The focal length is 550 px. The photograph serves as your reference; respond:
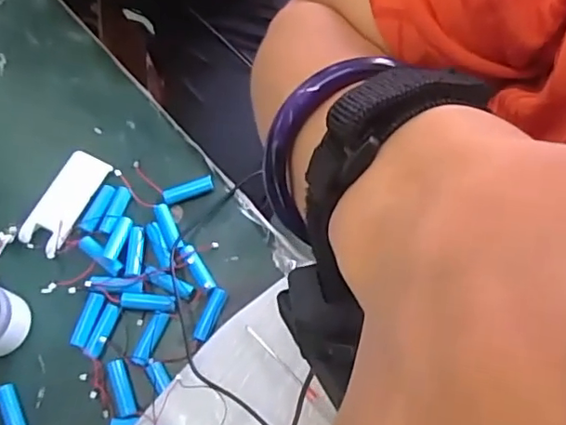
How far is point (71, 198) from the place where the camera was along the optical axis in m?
0.558

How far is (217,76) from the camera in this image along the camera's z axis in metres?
0.771

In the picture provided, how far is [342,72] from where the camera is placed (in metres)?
0.177

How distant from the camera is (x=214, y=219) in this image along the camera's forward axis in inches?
21.93

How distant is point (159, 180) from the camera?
22.55 inches

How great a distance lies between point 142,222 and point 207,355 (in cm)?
14.7

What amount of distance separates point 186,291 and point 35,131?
0.251m

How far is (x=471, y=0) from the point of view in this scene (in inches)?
7.39

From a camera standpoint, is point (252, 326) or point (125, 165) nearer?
point (252, 326)

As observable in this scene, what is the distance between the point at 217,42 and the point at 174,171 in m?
0.282

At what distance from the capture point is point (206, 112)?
30.42 inches

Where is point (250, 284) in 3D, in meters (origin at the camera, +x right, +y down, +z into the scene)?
(-0.031, 0.068, 0.528)

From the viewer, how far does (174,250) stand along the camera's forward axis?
0.534 m

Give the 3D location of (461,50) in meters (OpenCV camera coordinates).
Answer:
(0.066, -0.059, 0.199)

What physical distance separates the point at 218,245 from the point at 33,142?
235 millimetres

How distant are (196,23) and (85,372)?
0.506 meters

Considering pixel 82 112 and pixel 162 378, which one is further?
pixel 82 112

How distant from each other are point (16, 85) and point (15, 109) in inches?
1.17

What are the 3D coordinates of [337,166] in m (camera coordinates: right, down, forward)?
(0.014, -0.011, 0.138)

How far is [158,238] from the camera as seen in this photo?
538 mm

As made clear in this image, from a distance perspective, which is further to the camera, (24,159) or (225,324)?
(24,159)
